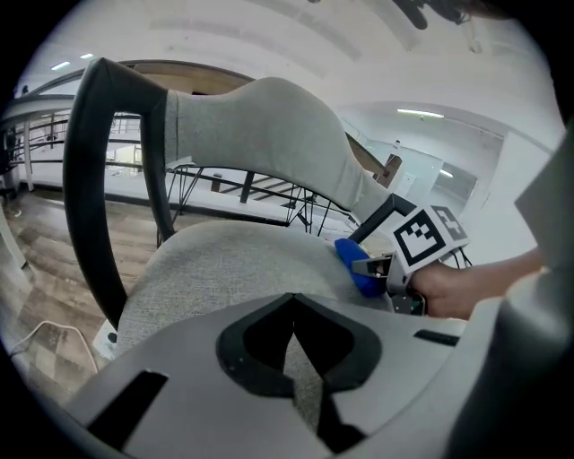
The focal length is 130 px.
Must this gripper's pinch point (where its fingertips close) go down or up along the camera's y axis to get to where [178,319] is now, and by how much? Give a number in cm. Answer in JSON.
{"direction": "down", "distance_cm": 2.6}

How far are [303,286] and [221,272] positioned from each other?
110 mm

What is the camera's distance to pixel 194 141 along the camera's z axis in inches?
6.48

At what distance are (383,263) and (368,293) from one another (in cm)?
6.6

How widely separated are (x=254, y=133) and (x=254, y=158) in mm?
57

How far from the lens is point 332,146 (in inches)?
13.16

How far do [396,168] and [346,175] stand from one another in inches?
70.23

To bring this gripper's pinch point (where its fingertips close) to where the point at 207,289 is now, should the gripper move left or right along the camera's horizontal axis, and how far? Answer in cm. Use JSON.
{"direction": "left", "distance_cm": 9.4}

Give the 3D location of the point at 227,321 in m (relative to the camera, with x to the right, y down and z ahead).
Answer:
(-0.034, 0.050, 0.061)

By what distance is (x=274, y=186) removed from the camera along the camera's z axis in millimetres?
2448

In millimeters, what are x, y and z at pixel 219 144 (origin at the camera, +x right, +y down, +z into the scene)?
(-133, -160, 216)

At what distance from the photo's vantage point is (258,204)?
3.879ft

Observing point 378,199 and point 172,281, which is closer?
point 172,281

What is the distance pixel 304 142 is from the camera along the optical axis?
320mm

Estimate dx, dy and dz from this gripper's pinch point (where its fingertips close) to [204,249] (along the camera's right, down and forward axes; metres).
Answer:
(-0.124, -0.025, 0.058)

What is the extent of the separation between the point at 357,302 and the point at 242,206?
40.78 inches

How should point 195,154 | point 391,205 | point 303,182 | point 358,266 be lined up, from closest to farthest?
point 195,154, point 358,266, point 391,205, point 303,182

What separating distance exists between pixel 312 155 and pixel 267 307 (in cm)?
37.1

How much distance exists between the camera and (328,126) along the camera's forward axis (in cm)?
31.5

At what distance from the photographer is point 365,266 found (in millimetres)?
213

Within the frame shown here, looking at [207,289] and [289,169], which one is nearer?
[207,289]

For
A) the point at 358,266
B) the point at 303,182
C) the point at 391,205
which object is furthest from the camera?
the point at 303,182

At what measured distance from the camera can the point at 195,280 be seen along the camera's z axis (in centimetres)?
12.5

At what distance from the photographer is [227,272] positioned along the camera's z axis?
0.153m

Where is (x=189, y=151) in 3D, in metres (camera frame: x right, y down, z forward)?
(-0.156, -0.122, 0.167)

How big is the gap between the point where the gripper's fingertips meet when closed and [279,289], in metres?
0.060

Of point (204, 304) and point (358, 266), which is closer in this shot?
point (204, 304)
